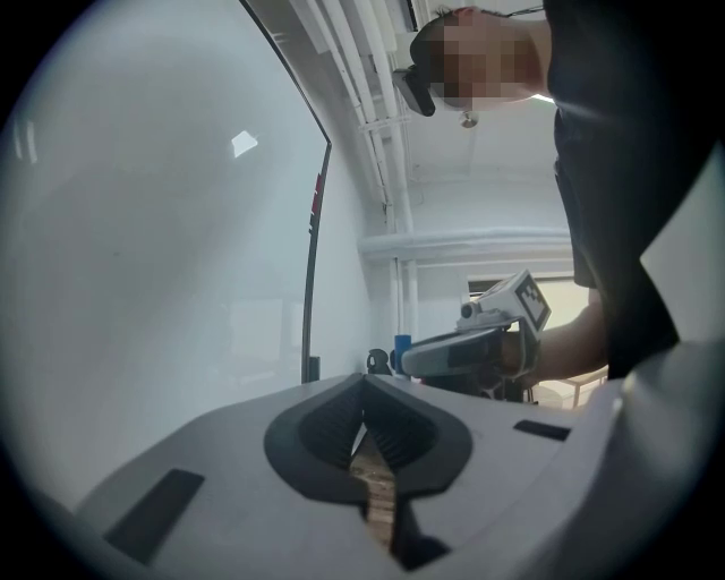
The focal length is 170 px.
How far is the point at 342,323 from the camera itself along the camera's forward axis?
1.290 metres

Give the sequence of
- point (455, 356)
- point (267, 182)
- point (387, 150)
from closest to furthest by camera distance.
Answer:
point (455, 356), point (267, 182), point (387, 150)

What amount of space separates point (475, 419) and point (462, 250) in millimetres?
1936

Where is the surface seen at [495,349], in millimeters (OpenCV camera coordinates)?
(131, 58, 139)

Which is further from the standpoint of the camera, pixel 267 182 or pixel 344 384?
pixel 267 182

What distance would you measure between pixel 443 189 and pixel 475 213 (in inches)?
21.72

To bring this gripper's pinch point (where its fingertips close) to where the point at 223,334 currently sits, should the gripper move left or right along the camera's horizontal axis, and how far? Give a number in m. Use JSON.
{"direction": "left", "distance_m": 0.155}

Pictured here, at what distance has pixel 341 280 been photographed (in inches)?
51.47

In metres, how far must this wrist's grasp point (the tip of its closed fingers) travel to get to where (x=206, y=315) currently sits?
0.165

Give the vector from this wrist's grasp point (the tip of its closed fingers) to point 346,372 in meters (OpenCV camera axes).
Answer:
(-0.139, 0.602, 1.176)

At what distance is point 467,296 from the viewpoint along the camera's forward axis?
1.844 meters

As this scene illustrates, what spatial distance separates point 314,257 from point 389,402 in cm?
30.6

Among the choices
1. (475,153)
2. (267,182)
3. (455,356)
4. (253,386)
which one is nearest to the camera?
(455,356)

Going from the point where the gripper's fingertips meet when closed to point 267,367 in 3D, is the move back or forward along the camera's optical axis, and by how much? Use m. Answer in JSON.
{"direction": "forward", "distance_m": 0.094}

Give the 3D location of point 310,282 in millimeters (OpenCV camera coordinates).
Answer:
(-99, -15, 321)

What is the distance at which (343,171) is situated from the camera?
142.4 cm

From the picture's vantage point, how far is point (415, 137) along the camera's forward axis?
1.708 meters

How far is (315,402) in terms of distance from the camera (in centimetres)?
6.7

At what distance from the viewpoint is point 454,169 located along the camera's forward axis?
2.077 metres

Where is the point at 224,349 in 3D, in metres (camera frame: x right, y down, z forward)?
(-0.147, 0.063, 0.149)

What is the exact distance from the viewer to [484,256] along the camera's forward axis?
1.796 metres

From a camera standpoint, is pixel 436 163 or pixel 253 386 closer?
pixel 253 386

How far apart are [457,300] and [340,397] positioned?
2.101 metres

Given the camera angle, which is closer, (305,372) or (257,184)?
(257,184)

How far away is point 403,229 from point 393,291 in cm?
69.9

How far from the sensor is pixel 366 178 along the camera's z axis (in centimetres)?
212.9

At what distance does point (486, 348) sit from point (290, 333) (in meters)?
0.263
